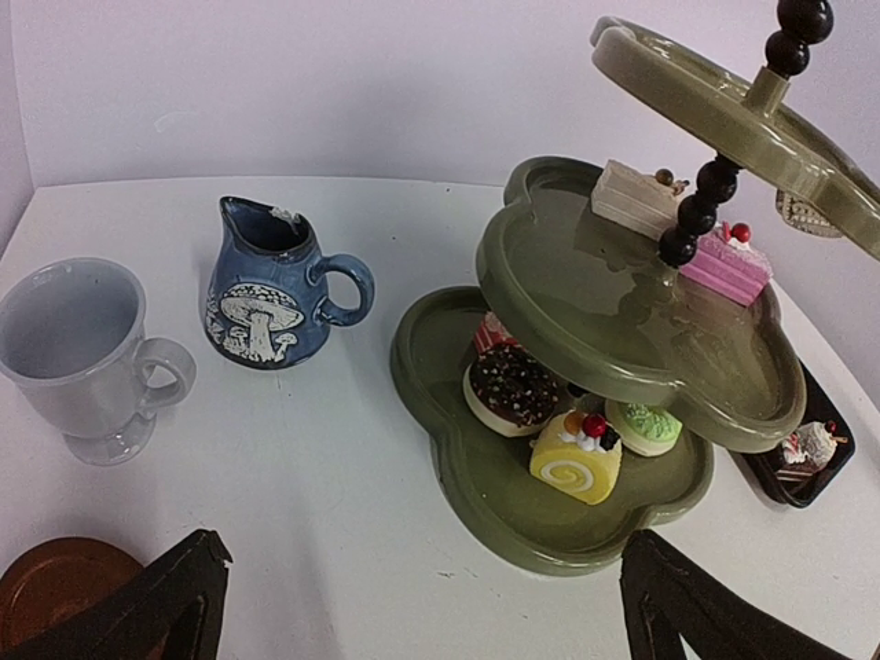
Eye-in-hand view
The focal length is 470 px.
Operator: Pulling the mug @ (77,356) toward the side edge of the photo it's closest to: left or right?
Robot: Left
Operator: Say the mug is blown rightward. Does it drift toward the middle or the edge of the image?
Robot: The middle
